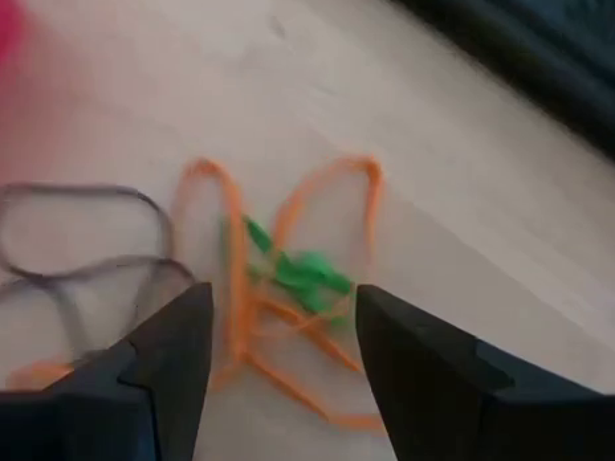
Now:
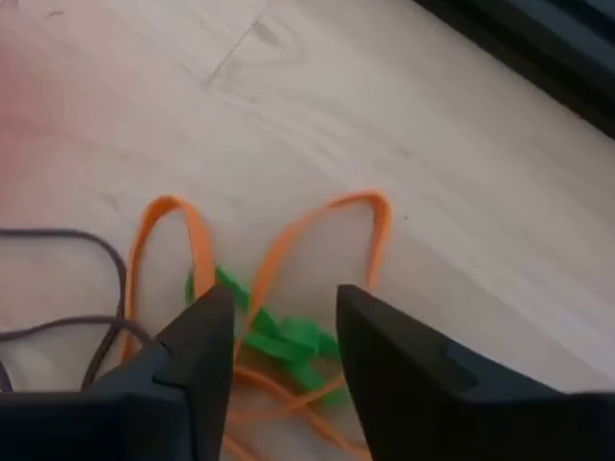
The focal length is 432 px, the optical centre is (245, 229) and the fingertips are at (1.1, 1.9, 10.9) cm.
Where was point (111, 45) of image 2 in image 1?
[149, 34]
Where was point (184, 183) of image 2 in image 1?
[213, 149]
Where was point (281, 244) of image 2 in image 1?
[296, 200]
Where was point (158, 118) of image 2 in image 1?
[190, 95]
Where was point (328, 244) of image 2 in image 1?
[332, 199]
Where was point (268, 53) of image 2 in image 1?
[281, 43]
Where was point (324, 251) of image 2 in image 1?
[329, 204]
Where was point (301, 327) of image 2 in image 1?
[311, 259]
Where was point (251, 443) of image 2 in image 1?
[270, 358]
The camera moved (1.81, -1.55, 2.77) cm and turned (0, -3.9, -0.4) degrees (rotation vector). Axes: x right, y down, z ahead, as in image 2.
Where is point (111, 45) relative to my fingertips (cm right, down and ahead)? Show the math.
Match in image 1: (149, 34)
Lens distortion: small
Without the rotation = (149, 34) rotated by (0, 3.9, 0.4) degrees = (181, 36)
Parallax in x = 181 − 111 = 70 px
Pixels from centre = 181 − 245 = -64 px
Depth = (focal length × move right − pixels from centre × move ahead) / parallax = (432 × 1.81 − (-64) × 2.77) / 70 = (781.92 − (-177.28)) / 70 = 959.2 / 70 = 13.7 cm
Right of the camera = (x − centre x) × depth / focal length = (111 − 245) × 13.7 / 432 = -4.2 cm
Down from the camera = (y − centre y) × depth / focal length = (45 − 229) × 13.7 / 432 = -5.8 cm
From the fingertips = (right, down, depth) − fingertips = (-4.2, -5.8, 13.7) − (1.1, 1.9, 10.9) = (-5.3, -7.7, 2.8) cm
If I closed now, would that point be between the fingertips? no
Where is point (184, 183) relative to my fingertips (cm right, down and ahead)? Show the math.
Match in image 1: (213, 149)
Lens distortion: small
Without the rotation = (213, 149) rotated by (0, 3.9, 0.4) degrees = (243, 149)
Parallax in x = 243 − 184 = 59 px
Pixels from centre = 243 − 245 = -2 px
Depth = (focal length × move right − pixels from centre × move ahead) / parallax = (432 × 1.81 − (-2) × 2.77) / 59 = (781.92 − (-5.54)) / 59 = 787.46 / 59 = 13.3 cm
Right of the camera = (x − centre x) × depth / focal length = (184 − 245) × 13.3 / 432 = -1.9 cm
Down from the camera = (y − centre y) × depth / focal length = (183 − 229) × 13.3 / 432 = -1.4 cm
From the fingertips = (right, down, depth) − fingertips = (-1.9, -1.4, 13.3) − (1.1, 1.9, 10.9) = (-3.0, -3.3, 2.4) cm
If I closed now, would that point be between the fingertips? no
